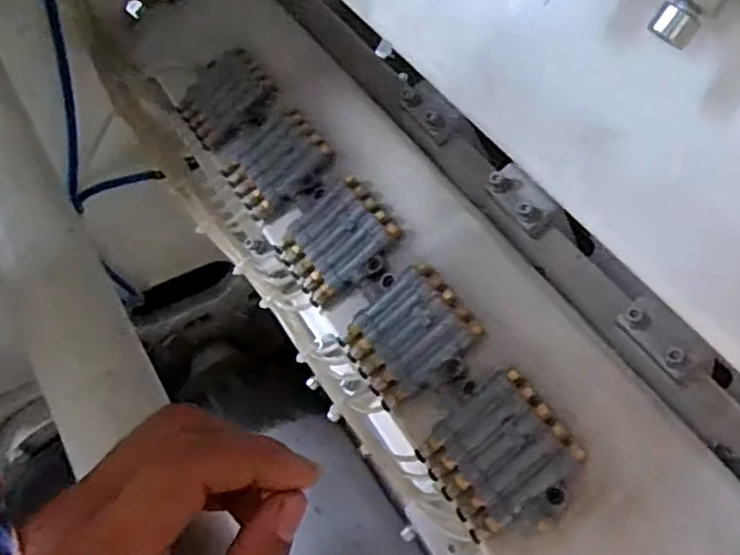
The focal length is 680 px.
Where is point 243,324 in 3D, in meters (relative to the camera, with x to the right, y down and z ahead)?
(-0.232, 0.087, 1.268)

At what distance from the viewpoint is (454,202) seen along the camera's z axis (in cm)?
55.2

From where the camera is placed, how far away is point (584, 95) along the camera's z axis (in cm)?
22.2

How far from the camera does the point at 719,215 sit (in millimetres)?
192

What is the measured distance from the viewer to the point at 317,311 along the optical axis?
0.555 meters

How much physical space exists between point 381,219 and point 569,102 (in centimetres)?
32.4

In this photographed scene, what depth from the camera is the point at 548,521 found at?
16.52 inches

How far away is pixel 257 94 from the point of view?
2.149 feet

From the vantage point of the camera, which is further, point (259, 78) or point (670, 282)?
point (259, 78)

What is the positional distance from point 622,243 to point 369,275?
329 mm

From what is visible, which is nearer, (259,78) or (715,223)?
(715,223)

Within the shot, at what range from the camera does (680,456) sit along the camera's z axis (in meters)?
0.407

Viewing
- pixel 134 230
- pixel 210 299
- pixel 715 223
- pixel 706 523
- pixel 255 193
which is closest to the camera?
pixel 715 223

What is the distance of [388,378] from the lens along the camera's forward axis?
498 millimetres

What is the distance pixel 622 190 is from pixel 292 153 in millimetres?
428

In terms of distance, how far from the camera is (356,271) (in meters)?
0.536

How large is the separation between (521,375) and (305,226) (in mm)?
224

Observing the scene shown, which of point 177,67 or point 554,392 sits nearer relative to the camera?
point 554,392

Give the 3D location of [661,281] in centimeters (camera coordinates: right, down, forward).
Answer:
(8.8, 0.1, 20.3)

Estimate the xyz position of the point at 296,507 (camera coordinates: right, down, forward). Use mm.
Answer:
(-26, 83, 249)

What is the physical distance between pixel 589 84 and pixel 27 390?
115.6 cm

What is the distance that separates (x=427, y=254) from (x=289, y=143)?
0.581ft

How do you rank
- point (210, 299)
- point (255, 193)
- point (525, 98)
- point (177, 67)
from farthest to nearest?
point (210, 299), point (177, 67), point (255, 193), point (525, 98)
